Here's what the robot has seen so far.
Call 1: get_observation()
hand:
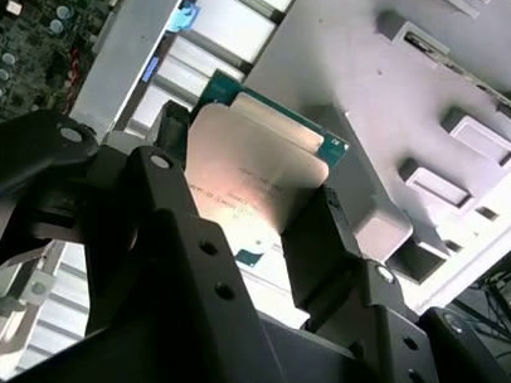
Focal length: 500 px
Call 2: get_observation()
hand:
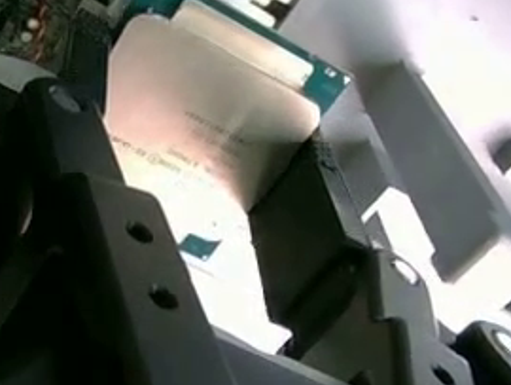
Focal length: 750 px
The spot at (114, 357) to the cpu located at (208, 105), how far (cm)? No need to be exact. 8 cm
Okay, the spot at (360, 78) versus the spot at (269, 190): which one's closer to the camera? The spot at (269, 190)
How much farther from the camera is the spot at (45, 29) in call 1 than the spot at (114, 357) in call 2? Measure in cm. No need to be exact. 24 cm
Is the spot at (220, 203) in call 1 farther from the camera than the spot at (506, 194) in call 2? No
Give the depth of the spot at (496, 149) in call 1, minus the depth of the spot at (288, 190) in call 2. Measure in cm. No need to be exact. 24 cm
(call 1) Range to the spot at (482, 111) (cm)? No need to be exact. 38 cm
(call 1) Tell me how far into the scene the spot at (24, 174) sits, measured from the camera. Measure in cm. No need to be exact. 9 cm
